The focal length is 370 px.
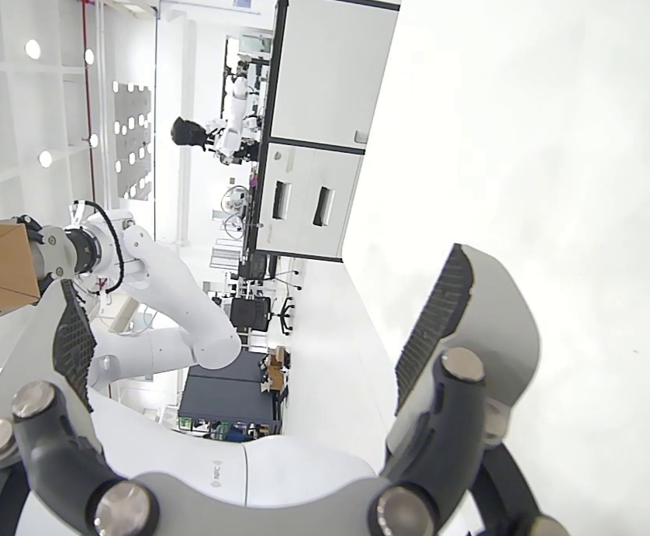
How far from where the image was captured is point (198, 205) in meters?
6.77

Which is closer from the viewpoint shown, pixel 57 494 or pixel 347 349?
pixel 57 494

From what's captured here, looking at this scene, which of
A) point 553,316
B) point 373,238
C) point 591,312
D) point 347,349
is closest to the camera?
point 591,312

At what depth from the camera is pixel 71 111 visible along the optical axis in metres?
5.48

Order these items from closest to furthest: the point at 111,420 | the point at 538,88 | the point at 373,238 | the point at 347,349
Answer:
the point at 538,88 → the point at 111,420 → the point at 373,238 → the point at 347,349

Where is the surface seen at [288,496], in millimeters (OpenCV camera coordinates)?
(-46, 277, 445)

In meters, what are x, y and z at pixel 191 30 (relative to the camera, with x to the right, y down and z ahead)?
(-2.324, -4.135, 6.089)

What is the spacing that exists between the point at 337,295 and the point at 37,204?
464.4cm

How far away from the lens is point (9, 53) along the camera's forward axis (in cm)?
401.7

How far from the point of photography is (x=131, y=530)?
51 mm

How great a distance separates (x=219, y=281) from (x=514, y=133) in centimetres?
712.5

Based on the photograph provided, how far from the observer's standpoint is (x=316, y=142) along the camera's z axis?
3.391 feet

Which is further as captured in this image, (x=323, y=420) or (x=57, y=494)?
(x=323, y=420)

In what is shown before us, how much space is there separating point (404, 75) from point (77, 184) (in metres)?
6.86

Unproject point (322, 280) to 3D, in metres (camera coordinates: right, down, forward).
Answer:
(-0.071, 0.150, 4.064)

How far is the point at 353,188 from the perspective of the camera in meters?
1.11

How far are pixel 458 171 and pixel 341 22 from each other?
0.70 metres

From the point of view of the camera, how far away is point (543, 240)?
32.7 cm

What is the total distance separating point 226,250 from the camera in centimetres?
672.5

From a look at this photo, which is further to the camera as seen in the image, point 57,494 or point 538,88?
point 538,88

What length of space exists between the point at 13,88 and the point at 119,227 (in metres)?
5.65

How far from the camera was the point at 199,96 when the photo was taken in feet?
21.19

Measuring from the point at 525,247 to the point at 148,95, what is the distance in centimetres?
765.3
